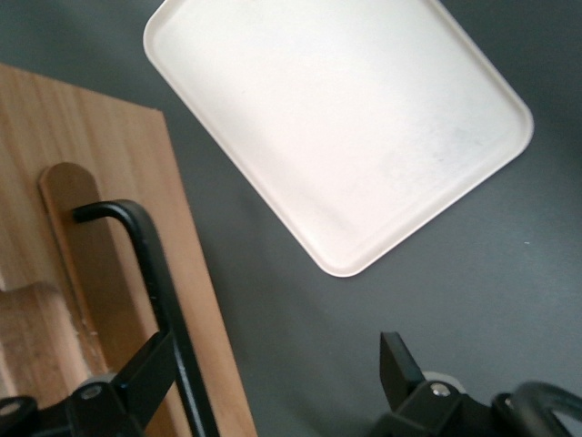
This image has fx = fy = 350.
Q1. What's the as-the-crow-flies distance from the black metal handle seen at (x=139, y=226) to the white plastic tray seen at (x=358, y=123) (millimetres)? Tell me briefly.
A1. Looks like 294 mm.

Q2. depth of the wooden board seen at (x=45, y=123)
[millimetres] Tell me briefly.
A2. Roughly 162 mm.

